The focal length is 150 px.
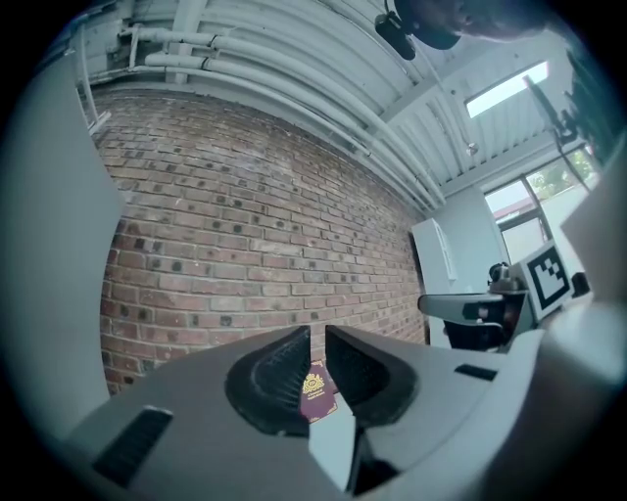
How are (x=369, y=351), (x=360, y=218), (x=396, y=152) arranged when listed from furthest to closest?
1. (x=396, y=152)
2. (x=360, y=218)
3. (x=369, y=351)

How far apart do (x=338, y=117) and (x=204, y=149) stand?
3.267 feet

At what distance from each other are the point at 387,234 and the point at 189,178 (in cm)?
140.7

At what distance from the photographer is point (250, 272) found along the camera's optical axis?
1.761 ft

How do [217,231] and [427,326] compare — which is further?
[427,326]

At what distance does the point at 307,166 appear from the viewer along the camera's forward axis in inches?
35.79

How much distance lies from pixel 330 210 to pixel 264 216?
42.7 centimetres

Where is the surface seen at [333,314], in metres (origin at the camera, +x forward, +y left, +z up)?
(0.685, -0.089, -0.318)

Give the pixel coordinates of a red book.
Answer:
(316, 389)

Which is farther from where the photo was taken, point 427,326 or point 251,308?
point 427,326

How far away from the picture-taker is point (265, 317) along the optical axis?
514mm

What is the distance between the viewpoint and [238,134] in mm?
684

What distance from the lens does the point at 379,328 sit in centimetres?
83.6

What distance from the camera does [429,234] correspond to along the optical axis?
1306mm

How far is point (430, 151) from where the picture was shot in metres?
1.508

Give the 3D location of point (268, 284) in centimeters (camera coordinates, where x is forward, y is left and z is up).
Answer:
(56.3, 18.5, -13.7)

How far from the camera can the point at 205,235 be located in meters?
0.478

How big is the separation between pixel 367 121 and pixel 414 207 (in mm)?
1587
